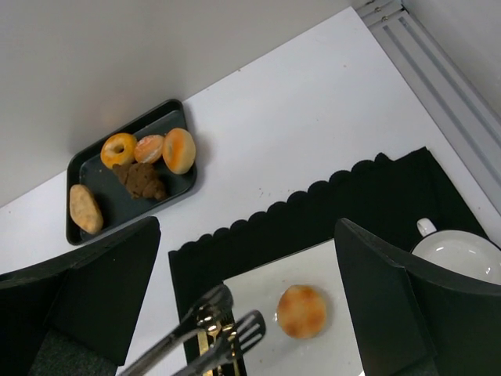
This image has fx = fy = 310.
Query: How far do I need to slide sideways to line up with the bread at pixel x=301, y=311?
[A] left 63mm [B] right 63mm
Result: B
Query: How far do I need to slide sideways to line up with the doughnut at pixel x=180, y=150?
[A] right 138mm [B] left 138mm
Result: B
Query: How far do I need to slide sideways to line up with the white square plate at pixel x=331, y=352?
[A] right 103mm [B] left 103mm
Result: A
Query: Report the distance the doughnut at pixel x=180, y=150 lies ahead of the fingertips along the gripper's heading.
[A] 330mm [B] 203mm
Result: A
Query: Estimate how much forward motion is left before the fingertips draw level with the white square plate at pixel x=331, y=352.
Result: 10mm
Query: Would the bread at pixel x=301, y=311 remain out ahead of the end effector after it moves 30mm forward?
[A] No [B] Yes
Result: B
